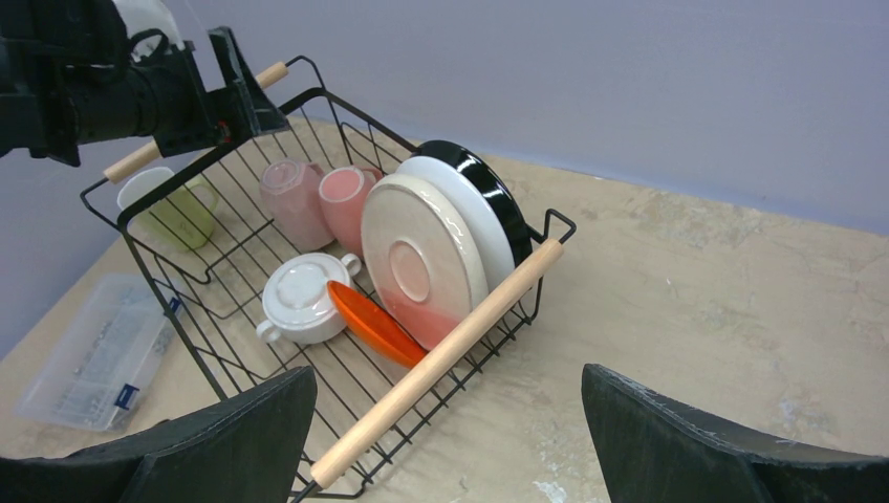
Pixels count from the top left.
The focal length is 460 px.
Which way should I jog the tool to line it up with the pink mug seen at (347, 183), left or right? left
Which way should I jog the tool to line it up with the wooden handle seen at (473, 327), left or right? right
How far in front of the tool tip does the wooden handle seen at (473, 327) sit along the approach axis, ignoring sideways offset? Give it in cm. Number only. 13.7
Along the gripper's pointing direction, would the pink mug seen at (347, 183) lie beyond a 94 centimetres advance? nope
